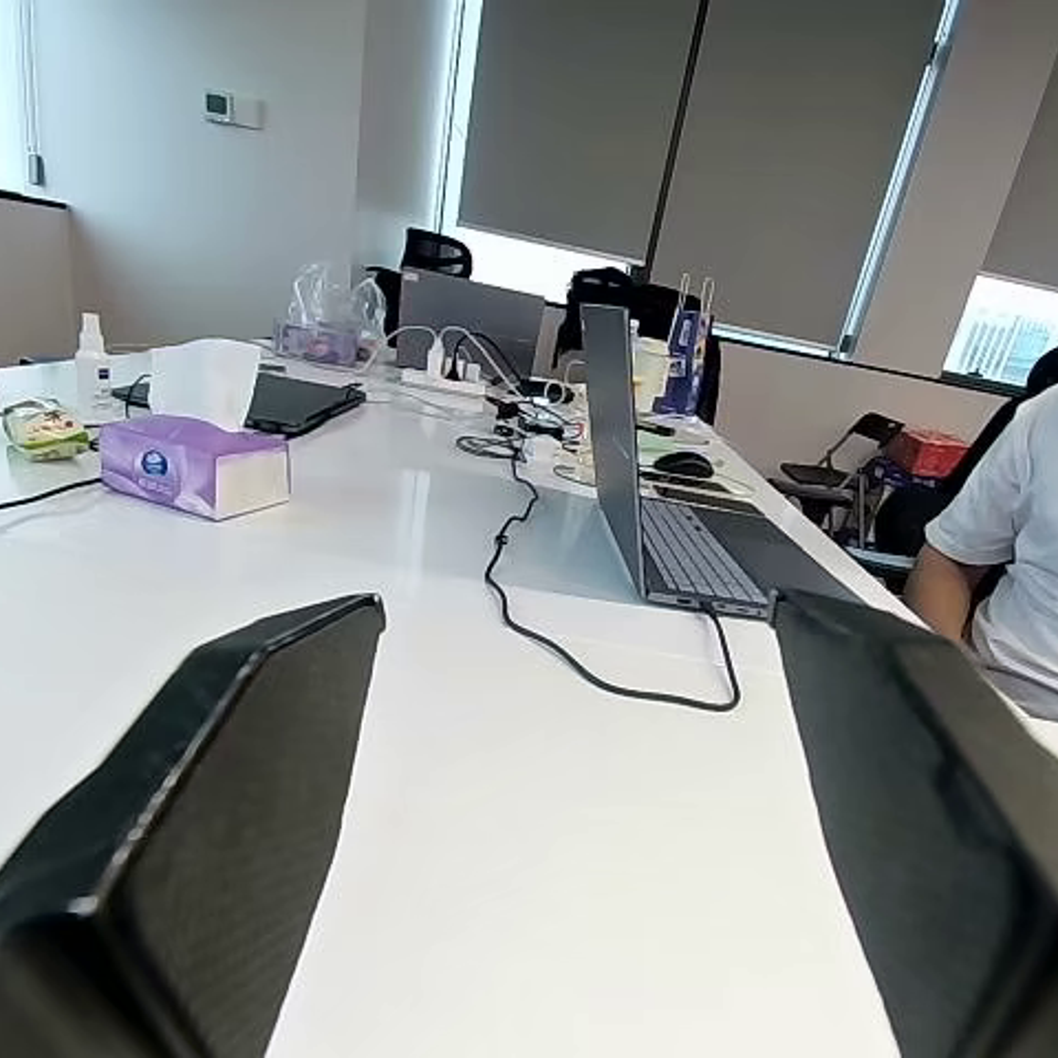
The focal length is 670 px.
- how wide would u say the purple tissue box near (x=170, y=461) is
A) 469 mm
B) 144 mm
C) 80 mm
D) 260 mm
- C
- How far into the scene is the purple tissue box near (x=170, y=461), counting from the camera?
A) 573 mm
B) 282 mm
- A
